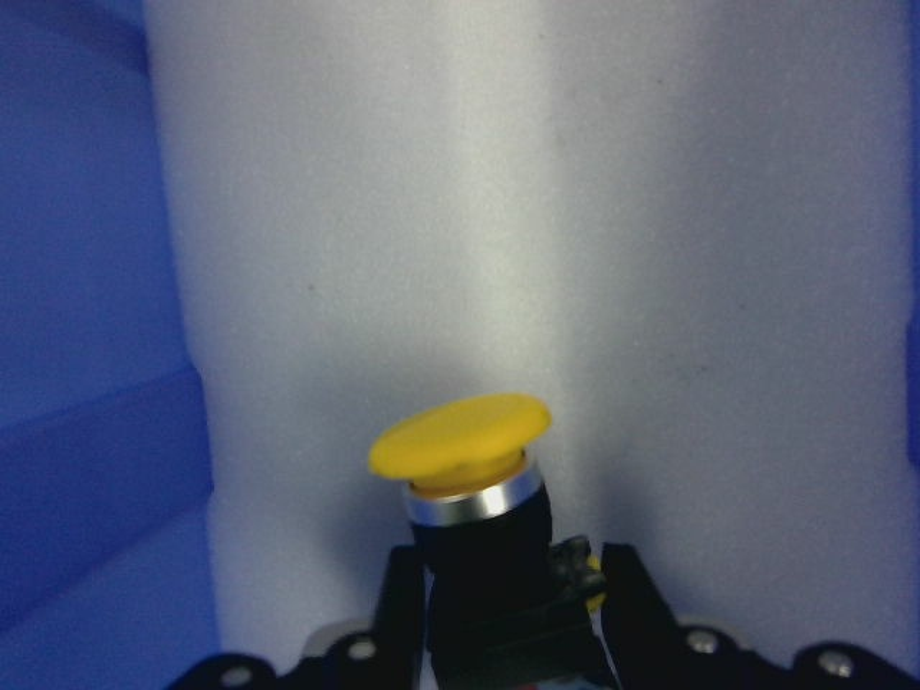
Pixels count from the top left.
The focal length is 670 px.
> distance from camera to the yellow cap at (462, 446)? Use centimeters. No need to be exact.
Approx. 13 cm
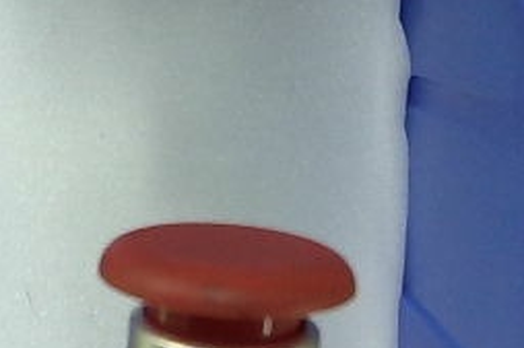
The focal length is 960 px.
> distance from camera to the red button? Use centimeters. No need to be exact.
Approx. 13 cm
